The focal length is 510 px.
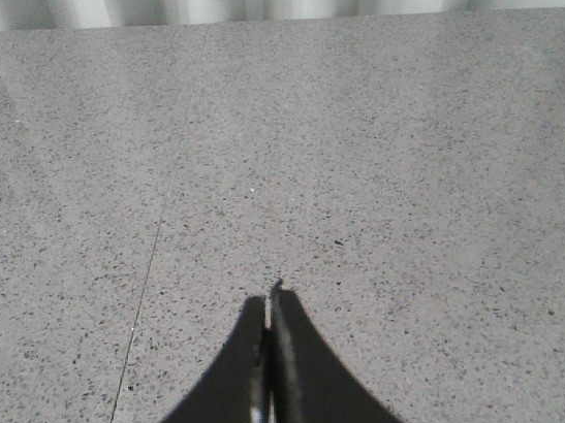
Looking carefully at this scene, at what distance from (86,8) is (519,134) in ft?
1.615

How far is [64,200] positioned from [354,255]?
0.217 m

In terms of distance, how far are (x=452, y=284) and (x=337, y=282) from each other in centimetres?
6.9

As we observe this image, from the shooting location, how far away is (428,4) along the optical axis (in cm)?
60.4

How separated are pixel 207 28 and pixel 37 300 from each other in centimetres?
39.5

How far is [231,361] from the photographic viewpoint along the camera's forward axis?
3.32 inches

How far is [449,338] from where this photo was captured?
287 millimetres

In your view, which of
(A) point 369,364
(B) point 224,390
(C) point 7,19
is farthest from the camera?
(C) point 7,19

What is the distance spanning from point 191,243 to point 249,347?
0.259 meters

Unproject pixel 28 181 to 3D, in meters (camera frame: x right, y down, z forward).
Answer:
(-0.200, -0.024, 0.394)

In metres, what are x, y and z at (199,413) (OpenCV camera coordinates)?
(-0.011, 0.027, 0.070)

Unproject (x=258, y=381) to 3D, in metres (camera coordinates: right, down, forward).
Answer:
(-0.004, 0.026, 0.080)

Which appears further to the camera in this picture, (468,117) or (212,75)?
(212,75)

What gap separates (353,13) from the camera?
0.628 metres

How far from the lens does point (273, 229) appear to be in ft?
1.148

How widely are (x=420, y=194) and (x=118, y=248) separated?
0.216 meters

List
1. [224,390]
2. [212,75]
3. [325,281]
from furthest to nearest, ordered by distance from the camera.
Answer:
[212,75]
[325,281]
[224,390]

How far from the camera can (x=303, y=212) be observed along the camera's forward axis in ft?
1.188

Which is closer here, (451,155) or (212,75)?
(451,155)

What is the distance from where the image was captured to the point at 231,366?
0.272ft

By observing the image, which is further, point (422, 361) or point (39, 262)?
point (39, 262)

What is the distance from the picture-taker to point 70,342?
0.949ft

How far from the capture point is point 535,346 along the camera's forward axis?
0.930 ft
